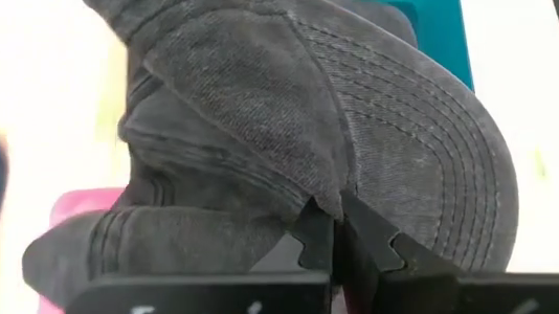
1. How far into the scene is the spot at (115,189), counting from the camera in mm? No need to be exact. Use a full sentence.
The spot at (115,189) has a depth from the camera of 246mm.
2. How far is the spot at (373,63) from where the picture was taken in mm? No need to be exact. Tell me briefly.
The camera is separated from the spot at (373,63) by 111mm.
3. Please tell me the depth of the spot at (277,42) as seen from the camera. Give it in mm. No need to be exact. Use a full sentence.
As far as I can tell, the spot at (277,42) is 104mm from the camera.
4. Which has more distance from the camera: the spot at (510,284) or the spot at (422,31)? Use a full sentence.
When the spot at (422,31) and the spot at (510,284) are compared by camera distance, the farther is the spot at (422,31).
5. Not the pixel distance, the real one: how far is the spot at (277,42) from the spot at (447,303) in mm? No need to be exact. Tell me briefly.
Straight-line distance, the spot at (277,42) to the spot at (447,303): 87mm.
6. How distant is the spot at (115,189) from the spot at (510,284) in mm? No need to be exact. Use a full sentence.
The estimated distance from the spot at (115,189) to the spot at (510,284) is 253mm.
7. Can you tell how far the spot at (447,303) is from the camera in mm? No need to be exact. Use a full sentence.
The z-distance from the camera to the spot at (447,303) is 37mm.
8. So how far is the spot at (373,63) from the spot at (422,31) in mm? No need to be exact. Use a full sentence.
The distance of the spot at (373,63) from the spot at (422,31) is about 256mm.
